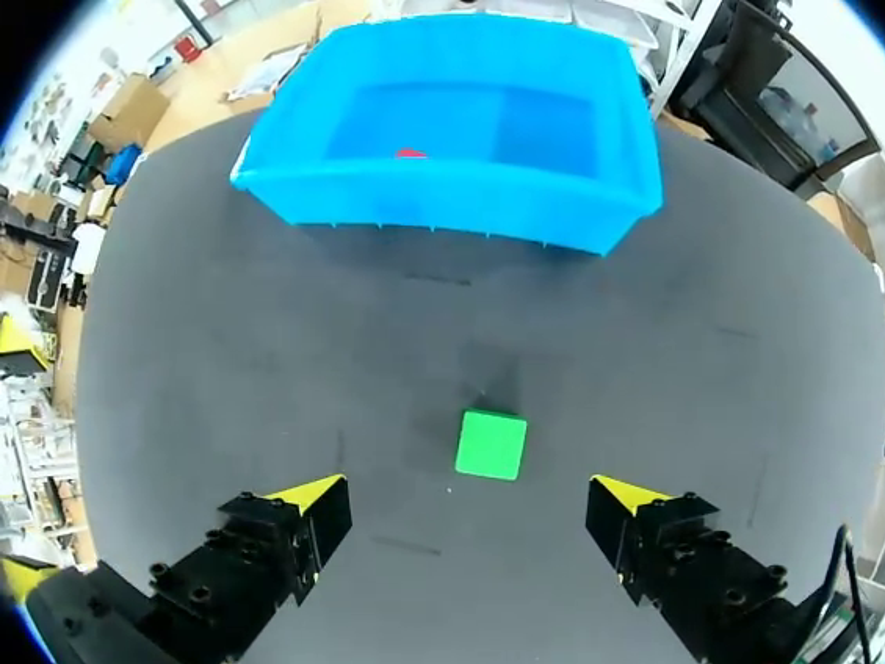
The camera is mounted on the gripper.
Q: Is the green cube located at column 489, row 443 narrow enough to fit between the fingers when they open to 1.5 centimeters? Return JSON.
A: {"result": false}
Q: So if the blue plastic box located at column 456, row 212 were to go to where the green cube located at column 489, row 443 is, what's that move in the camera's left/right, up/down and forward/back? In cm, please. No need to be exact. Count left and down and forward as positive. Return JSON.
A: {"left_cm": -2, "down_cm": 12, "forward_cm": -1}
